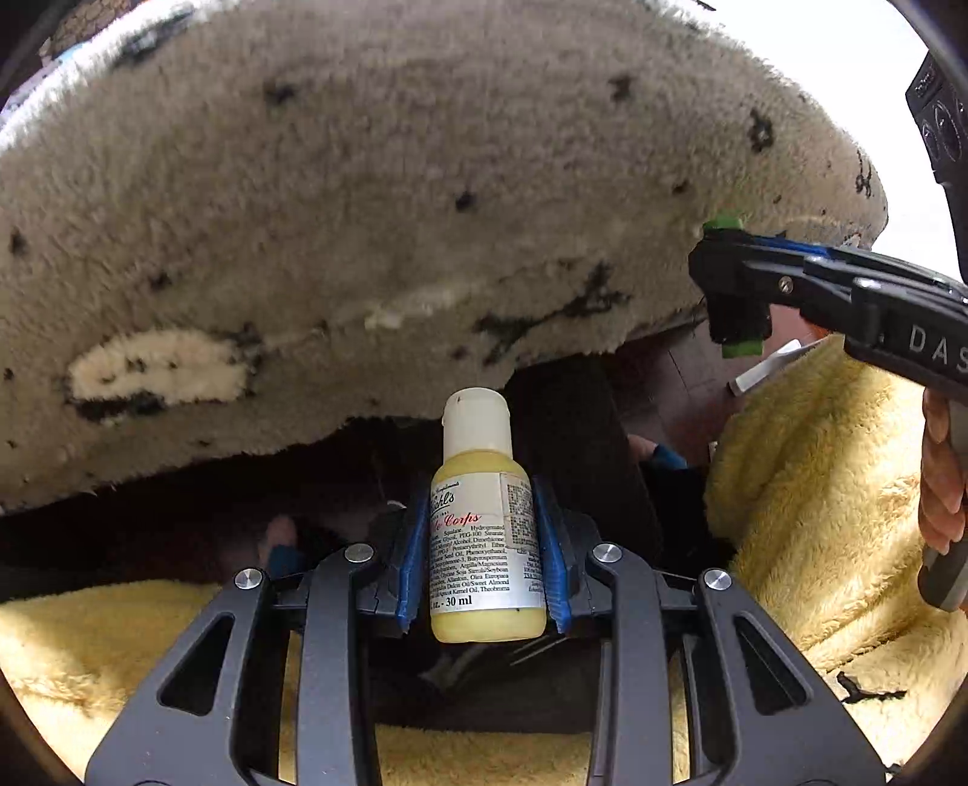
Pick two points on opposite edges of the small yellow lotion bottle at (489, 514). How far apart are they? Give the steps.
Actual span ~ 2.9 cm
Edge pixels: (430, 518), (534, 511)
Span in pixels = sqrt((534 - 430)**2 + (518 - 511)**2) = 104 px
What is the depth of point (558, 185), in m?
0.111
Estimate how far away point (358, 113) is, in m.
0.070
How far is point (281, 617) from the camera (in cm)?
6.0
